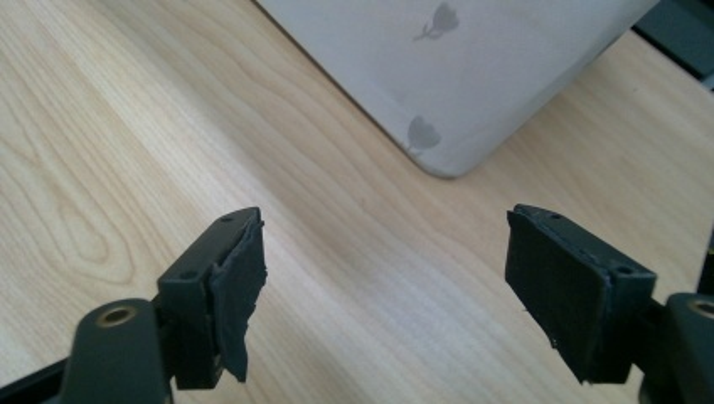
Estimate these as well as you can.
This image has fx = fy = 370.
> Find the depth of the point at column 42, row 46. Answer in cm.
18.1
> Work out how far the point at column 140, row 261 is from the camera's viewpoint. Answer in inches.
5.9
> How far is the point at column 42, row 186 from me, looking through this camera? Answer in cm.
15.2
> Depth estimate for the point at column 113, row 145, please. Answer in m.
0.168
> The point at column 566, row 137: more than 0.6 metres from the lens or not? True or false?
false
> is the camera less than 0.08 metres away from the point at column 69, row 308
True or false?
false
